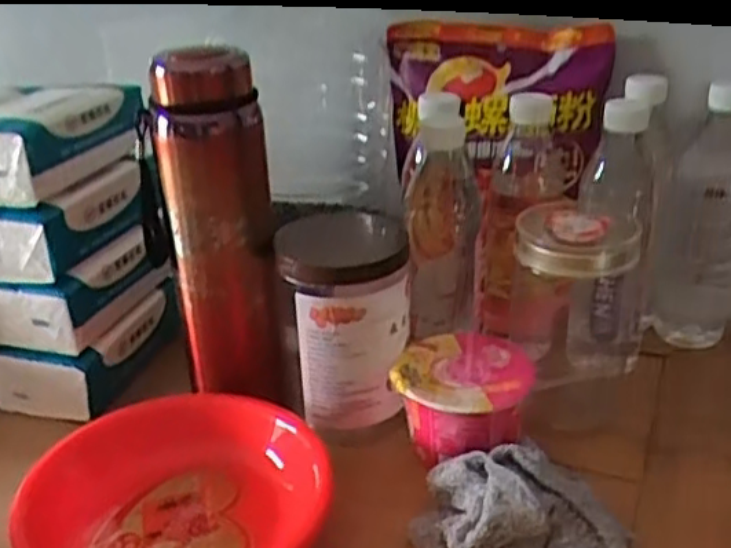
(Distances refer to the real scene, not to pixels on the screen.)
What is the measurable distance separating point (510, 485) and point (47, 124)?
410 millimetres

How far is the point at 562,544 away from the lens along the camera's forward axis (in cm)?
48.5

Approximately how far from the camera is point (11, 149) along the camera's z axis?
56.3 cm

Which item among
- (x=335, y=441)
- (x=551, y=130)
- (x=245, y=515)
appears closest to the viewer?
(x=245, y=515)

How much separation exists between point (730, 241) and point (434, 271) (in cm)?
25.7

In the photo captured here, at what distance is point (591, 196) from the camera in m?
0.61

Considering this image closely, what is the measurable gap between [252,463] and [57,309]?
18.6cm

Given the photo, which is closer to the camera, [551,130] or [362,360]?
[362,360]

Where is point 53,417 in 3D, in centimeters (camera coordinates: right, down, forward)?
(-24.7, 11.4, 64.8)

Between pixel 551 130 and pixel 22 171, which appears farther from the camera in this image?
pixel 551 130

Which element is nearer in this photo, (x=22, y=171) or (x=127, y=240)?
(x=22, y=171)

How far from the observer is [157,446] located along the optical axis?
56.0 centimetres

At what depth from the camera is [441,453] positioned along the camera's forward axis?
57.1 centimetres

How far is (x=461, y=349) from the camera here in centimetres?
59.6

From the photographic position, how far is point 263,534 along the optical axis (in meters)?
0.50

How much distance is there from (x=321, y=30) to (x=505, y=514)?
45.2 cm

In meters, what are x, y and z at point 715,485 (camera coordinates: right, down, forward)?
(0.235, 0.142, 0.553)

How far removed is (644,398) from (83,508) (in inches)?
16.94

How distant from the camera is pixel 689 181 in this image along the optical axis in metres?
0.67

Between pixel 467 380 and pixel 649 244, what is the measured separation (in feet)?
0.70

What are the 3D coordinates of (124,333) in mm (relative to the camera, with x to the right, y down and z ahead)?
(-200, 50, 683)

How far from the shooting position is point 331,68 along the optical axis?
0.76m

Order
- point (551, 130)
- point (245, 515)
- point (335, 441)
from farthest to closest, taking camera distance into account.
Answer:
point (551, 130)
point (335, 441)
point (245, 515)
